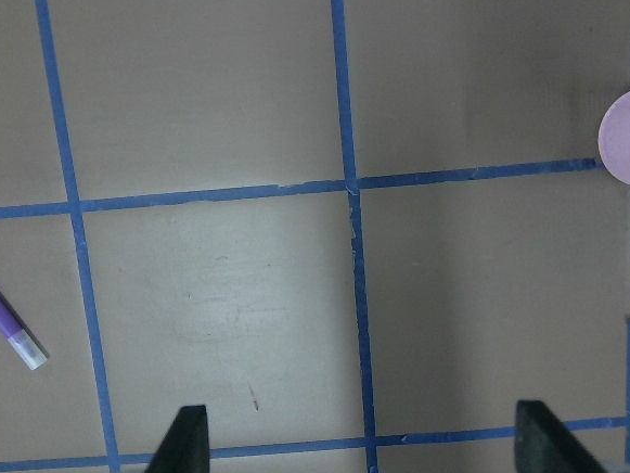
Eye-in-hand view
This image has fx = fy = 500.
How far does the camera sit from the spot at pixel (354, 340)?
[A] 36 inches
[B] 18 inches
B
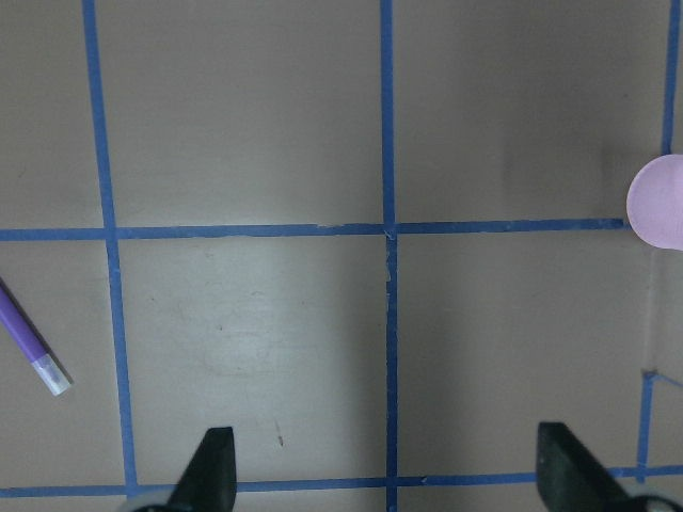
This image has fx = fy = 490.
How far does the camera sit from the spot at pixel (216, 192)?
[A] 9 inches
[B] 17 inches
B
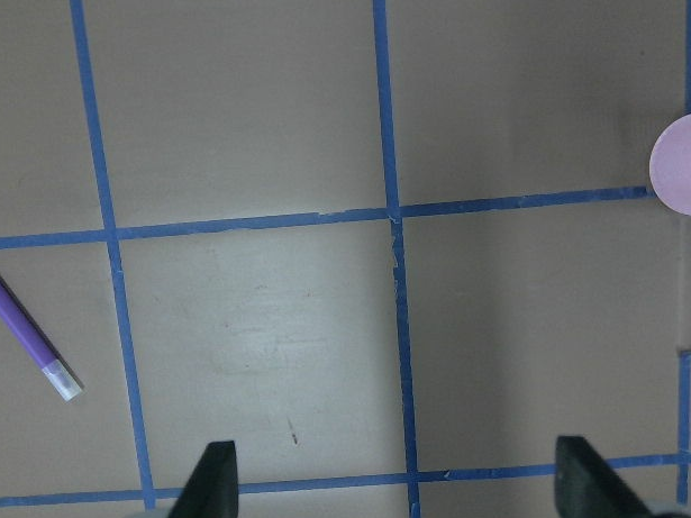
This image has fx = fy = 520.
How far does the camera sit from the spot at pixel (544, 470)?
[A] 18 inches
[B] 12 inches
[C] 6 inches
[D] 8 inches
A
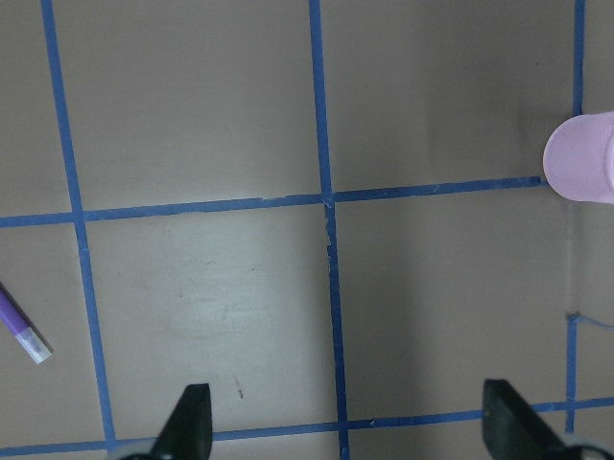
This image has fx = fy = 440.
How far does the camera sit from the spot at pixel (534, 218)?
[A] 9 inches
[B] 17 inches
B
